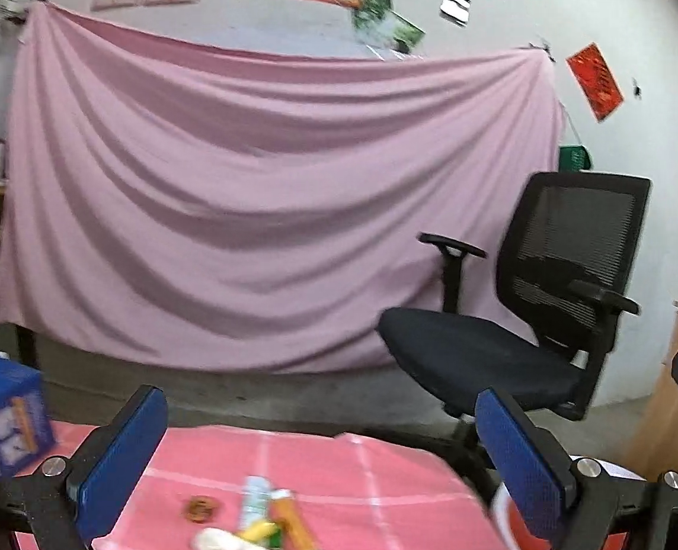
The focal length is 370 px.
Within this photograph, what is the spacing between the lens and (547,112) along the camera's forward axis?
1.095m

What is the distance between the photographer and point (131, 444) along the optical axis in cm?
7.4

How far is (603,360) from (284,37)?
3.896 feet

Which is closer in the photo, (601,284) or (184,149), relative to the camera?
(601,284)

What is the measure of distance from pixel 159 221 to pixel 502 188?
1.063m

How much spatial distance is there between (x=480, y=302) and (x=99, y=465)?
122.0 cm

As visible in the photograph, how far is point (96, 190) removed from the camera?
2.739 ft

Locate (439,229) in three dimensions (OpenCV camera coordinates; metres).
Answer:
(0.313, -0.142, 1.097)

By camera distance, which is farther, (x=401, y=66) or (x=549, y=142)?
(x=549, y=142)

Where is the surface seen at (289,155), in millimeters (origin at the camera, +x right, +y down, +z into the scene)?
(-138, -341, 991)

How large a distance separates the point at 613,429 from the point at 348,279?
158.1 cm

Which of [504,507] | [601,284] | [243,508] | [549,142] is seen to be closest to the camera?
[243,508]

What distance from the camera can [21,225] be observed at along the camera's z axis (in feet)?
2.446

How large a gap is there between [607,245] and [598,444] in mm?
1104

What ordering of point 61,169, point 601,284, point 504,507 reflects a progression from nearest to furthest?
point 504,507
point 601,284
point 61,169

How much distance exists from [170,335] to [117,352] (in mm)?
180

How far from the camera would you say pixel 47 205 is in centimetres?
78.7

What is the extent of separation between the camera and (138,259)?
901 millimetres

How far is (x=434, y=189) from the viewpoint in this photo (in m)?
1.087

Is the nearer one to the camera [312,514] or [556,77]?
[312,514]

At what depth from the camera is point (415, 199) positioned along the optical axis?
1079 mm

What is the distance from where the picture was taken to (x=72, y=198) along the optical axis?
0.818 meters

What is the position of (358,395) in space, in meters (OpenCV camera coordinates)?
(0.072, 0.418, 1.215)
